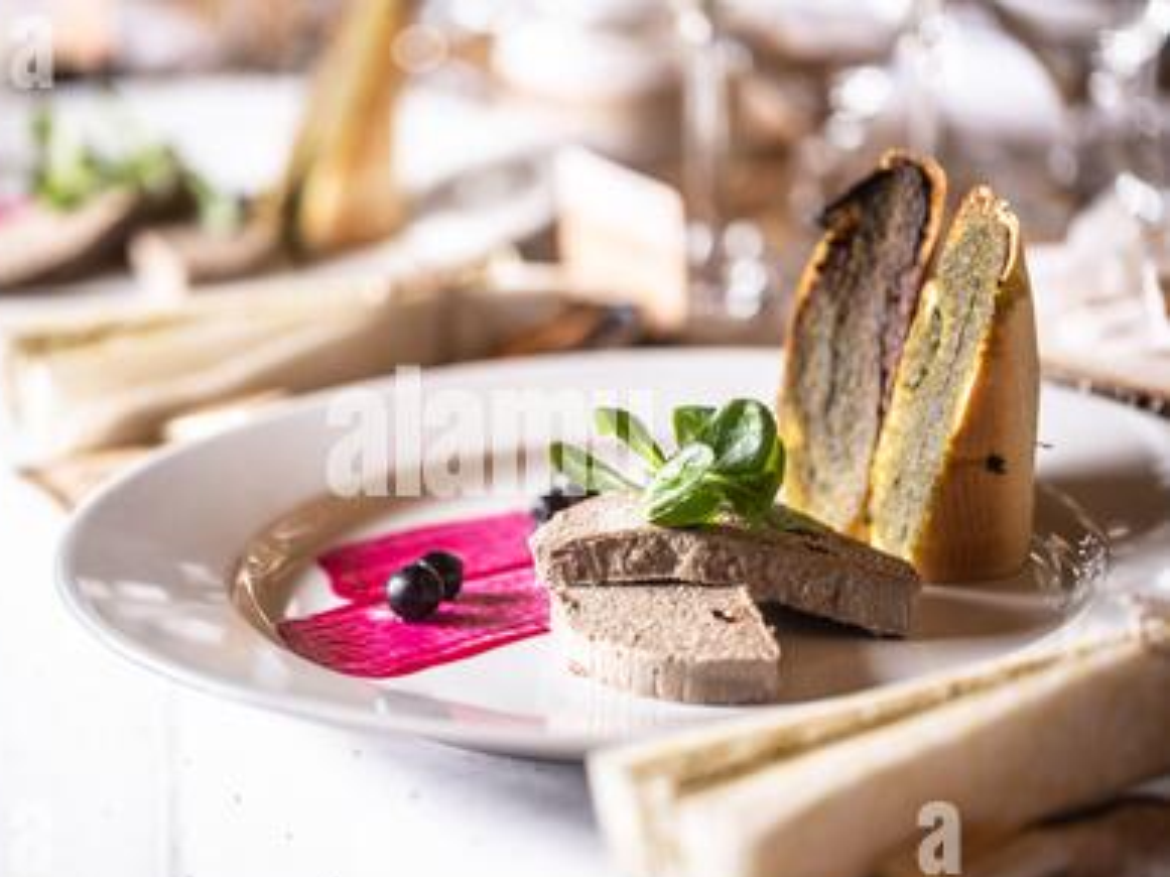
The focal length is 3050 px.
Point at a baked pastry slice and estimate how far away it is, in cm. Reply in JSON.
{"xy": [962, 409], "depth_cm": 68.6}
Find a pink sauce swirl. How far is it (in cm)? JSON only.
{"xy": [455, 621], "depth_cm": 69.8}
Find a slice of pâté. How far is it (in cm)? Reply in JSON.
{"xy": [669, 639], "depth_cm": 64.3}
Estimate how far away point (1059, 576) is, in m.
0.699
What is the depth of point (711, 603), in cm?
65.6
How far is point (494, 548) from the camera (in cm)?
74.9
